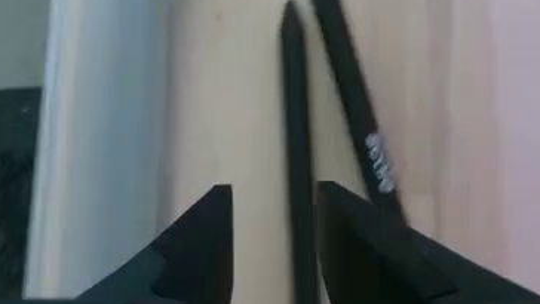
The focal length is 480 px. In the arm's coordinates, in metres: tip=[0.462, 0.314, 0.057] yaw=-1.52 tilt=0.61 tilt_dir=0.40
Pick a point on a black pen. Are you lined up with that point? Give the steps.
Black pen: at (327, 2)
Spot straight below the gripper: (293, 211)
Error right in the picture ≈ 0.013 m
Error up in the picture ≈ 0.068 m
Picture right, in the arm's axes = (cos(yaw), sin(yaw)) = (cos(-1.52), sin(-1.52)) = (0.051, -0.999)
Picture up, in the arm's axes = (-sin(yaw), cos(yaw)) = (0.999, 0.051)
Move = error right × picture right + error up × picture up = 0.013 × (0.051, -0.999) + 0.068 × (0.999, 0.051) = (0.069, -0.010) m
New position = tip + move = (0.462, 0.314) + (0.069, -0.010) = (0.531, 0.304) m
Length of the move = √(0.069² + (-0.010)²) = 0.070 m
Lined up (within 0.02 m)? 0.070 ≥ 0.02, so no
